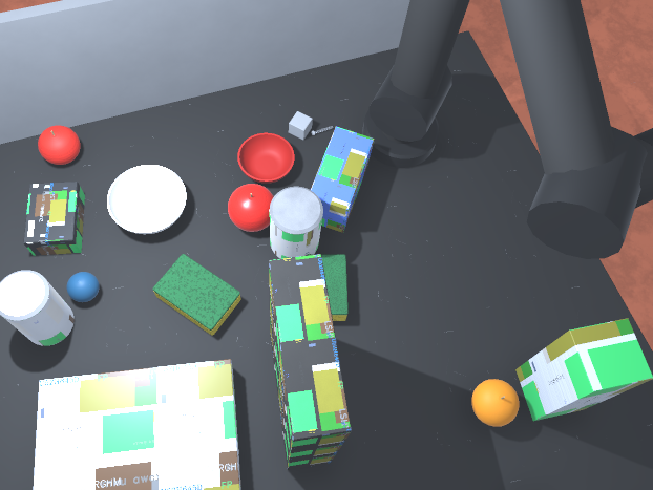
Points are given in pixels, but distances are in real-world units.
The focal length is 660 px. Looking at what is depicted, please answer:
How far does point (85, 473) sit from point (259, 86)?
2.142ft

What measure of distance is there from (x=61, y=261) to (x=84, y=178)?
14.0cm

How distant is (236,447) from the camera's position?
836 millimetres

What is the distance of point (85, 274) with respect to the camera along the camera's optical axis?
92.5cm

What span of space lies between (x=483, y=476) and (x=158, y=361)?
46.5 cm

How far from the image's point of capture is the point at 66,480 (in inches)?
31.77

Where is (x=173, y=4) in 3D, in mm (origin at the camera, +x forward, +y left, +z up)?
(1037, 242, 380)

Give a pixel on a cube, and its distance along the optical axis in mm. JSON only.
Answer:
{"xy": [300, 125], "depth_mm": 1062}

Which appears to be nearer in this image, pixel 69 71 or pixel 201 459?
pixel 201 459

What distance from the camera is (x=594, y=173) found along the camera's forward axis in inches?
24.87

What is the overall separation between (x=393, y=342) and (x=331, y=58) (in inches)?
24.43

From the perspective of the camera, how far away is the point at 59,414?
83.6 cm

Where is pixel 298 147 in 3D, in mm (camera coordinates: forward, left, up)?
(1078, 45, 160)

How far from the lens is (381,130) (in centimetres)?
106.2

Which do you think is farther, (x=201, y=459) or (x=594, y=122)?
(x=201, y=459)

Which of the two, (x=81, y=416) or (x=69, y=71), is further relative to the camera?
(x=69, y=71)

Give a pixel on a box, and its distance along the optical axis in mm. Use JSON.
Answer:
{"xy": [583, 369], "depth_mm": 761}

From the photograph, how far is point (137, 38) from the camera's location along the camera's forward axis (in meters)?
1.074

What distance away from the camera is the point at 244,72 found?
1.247 meters
